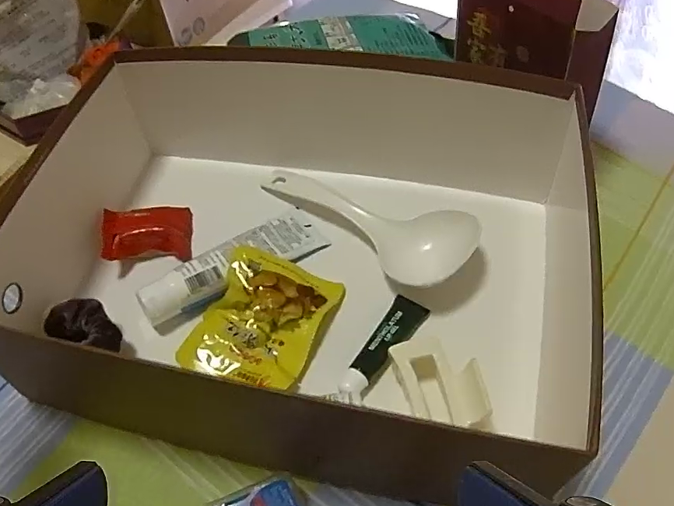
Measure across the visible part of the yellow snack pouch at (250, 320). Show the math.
Real span ≈ 7.3 cm
Opposite edges: (216, 302), (312, 353)
Span in pixels = √((312 − 216)² + (353 − 302)²) = 109 px
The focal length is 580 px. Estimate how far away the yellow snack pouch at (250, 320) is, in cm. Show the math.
Depth = focal length × real span / span in pixels = 580 × 7.3 / 109 = 38.8 cm
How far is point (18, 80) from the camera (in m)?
1.017
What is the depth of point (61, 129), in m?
0.373
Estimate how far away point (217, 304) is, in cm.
38.6
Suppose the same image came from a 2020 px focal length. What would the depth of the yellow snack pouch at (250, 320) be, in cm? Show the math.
Depth = focal length × real span / span in pixels = 2020 × 7.3 / 109 = 135.3 cm
